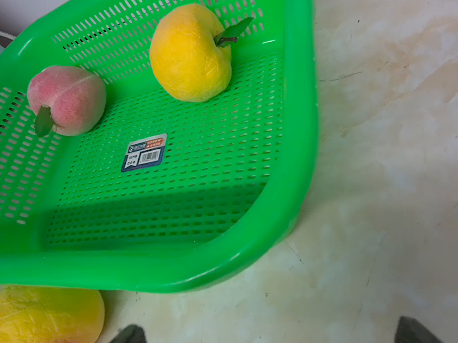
Operator: Moving the green basket @ [29, 210] which way, right or left, would make it more off-centre in the picture?
a. right
b. left
Robot: b
Operator: Moving the small label @ [146, 152] away from the photo's centre by pushing: which side is the pusher on, right or left?
a. left
b. right
Robot: b
